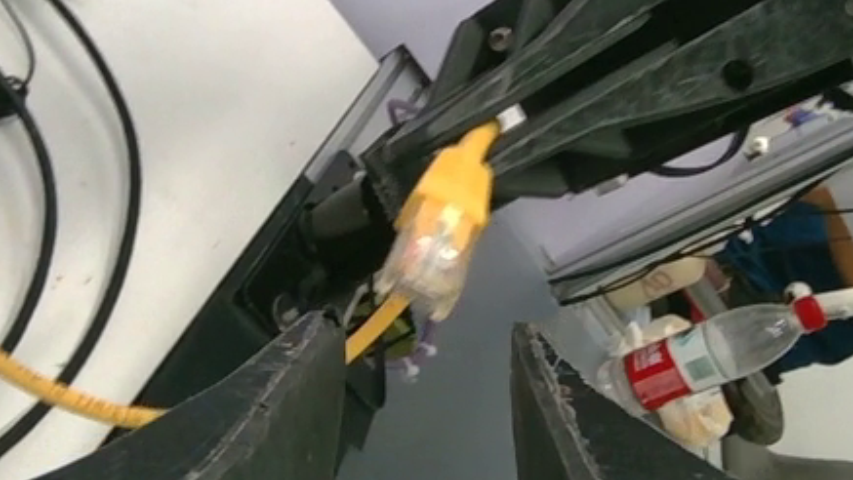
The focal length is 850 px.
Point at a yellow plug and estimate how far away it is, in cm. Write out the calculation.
Location: (442, 221)
Edges: (408, 200), (483, 227)
Span in the image = √((483 − 408)² + (227 − 200)²) = 80 px
True span ≈ 1.3 cm
Depth = focal length × true span ÷ span in the image = 850 × 1.3 ÷ 80 = 13.8 cm
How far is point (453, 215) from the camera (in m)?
0.136
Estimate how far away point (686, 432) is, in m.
0.934
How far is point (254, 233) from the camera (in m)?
0.550
